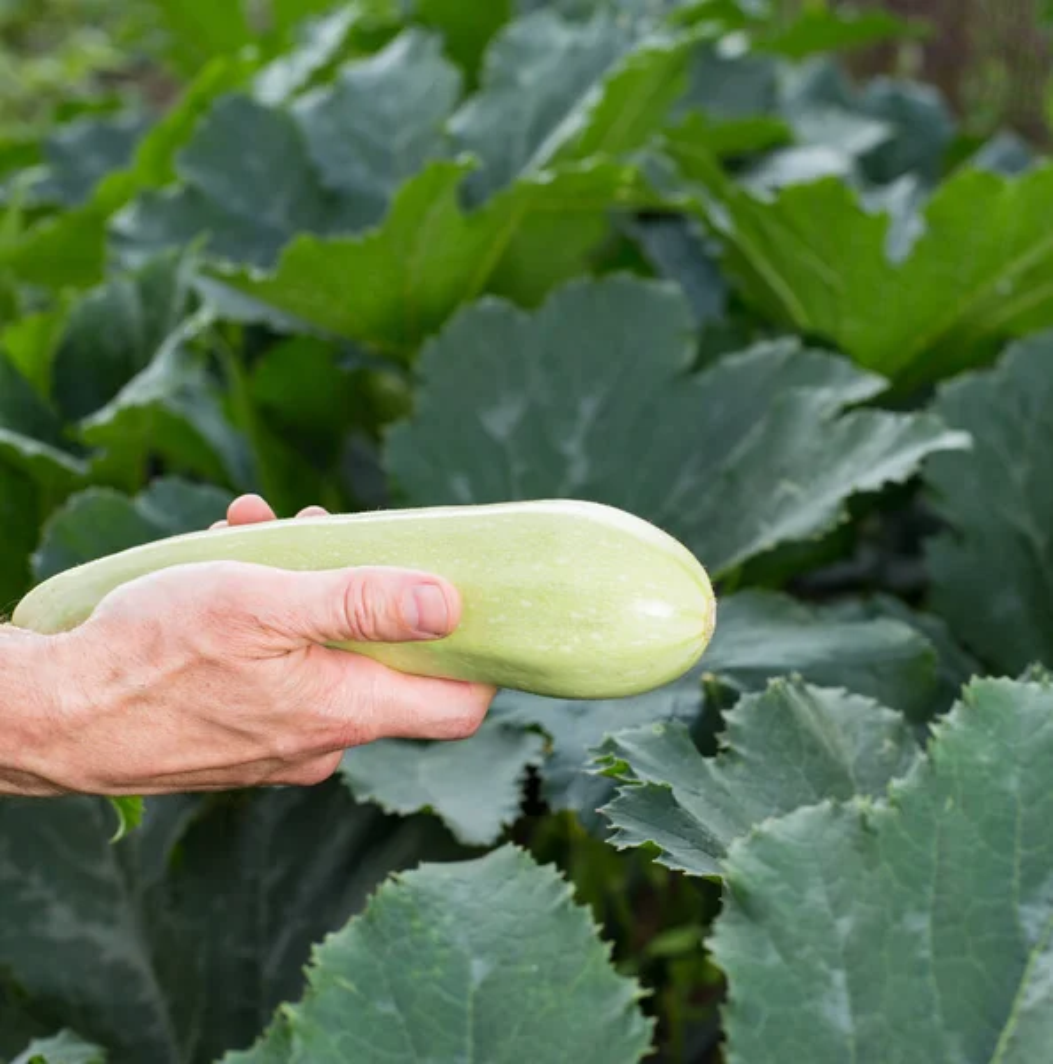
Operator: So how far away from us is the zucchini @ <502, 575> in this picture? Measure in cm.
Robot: Roughly 63.2 centimeters
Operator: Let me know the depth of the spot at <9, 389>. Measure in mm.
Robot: Roughly 992 millimeters
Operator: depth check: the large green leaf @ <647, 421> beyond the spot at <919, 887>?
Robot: Yes
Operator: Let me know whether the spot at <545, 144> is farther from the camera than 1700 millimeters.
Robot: No
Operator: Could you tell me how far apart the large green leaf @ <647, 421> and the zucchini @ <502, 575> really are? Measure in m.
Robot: Roughly 0.286 meters
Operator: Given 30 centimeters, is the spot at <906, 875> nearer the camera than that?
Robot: No
